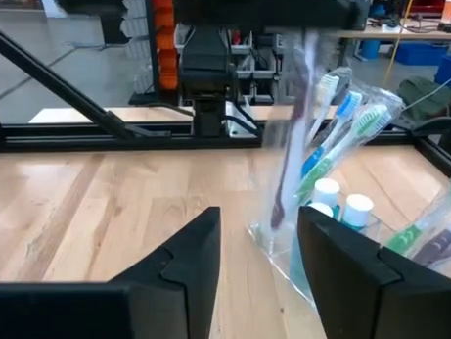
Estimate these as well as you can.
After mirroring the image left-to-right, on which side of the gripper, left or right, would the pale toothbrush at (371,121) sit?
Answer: Left
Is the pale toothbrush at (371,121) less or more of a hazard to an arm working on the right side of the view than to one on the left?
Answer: More
